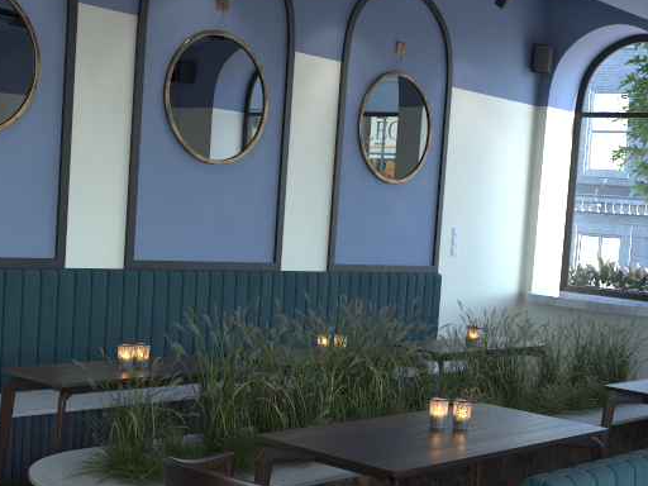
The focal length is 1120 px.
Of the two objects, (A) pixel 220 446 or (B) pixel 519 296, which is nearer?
(A) pixel 220 446

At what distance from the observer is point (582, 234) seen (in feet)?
33.9

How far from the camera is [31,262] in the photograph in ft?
21.6

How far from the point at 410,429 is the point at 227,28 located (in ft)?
12.5

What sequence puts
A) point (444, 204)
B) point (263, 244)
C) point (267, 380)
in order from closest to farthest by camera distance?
point (267, 380), point (263, 244), point (444, 204)

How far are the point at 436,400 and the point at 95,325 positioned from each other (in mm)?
2927

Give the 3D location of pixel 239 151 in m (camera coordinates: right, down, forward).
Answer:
(-0.55, -0.61, 7.65)

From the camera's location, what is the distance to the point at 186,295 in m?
7.33

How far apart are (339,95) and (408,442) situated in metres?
4.44

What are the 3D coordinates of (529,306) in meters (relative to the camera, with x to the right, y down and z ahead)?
(1.88, 0.58, 10.14)

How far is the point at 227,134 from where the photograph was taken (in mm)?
7558

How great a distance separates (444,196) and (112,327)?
339 cm

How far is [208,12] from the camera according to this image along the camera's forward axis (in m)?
7.39

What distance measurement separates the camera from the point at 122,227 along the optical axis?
704 centimetres

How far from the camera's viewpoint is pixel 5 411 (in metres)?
5.45

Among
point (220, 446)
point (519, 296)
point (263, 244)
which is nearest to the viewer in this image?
point (220, 446)

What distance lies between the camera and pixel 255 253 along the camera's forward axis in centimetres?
783

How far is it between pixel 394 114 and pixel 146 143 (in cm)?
232

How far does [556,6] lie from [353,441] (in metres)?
6.79

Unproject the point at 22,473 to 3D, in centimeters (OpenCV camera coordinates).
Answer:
(-157, 121, 601)

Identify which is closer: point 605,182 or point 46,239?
point 46,239

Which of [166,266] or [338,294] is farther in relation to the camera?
[338,294]

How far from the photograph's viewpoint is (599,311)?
379 inches
